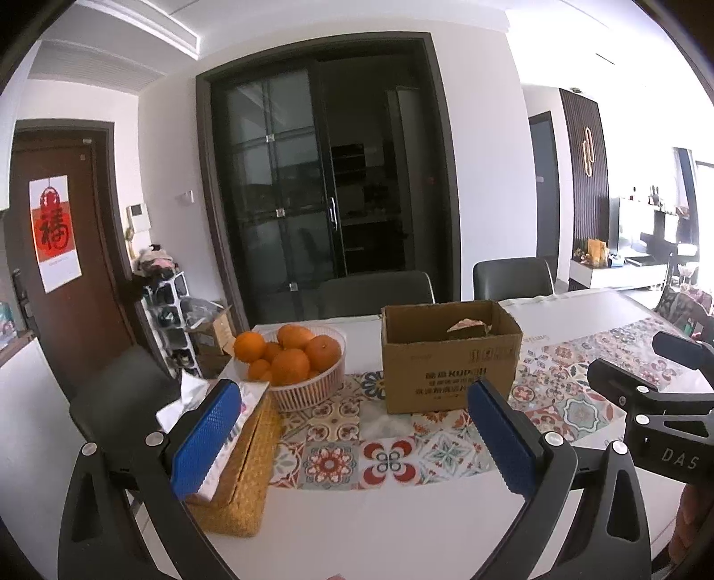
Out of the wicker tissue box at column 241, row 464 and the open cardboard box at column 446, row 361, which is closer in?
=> the wicker tissue box
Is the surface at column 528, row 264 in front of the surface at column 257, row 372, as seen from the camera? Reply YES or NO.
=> NO
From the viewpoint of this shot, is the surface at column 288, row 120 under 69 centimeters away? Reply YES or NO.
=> NO
